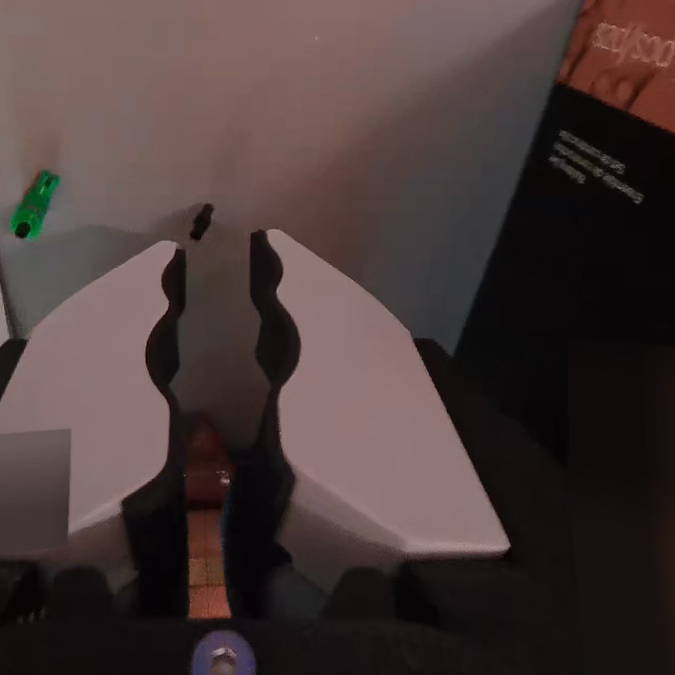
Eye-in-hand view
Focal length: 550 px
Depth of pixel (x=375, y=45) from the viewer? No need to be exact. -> Roughly 14 cm from the viewpoint.
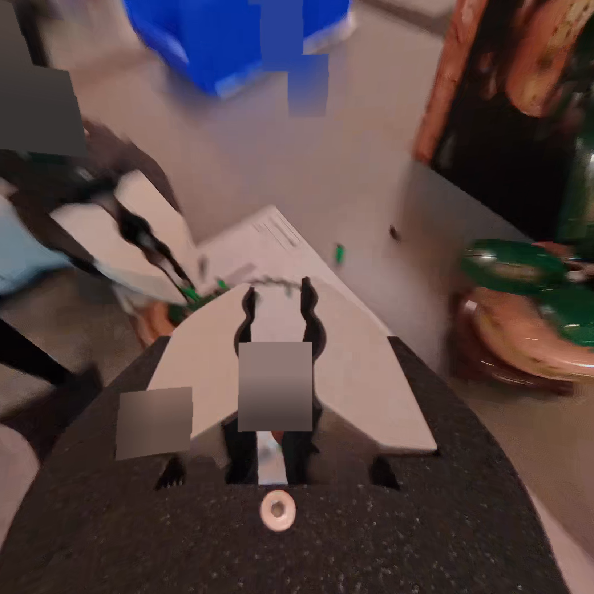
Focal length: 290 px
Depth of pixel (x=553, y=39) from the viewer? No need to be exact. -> Roughly 19 cm from the viewpoint.
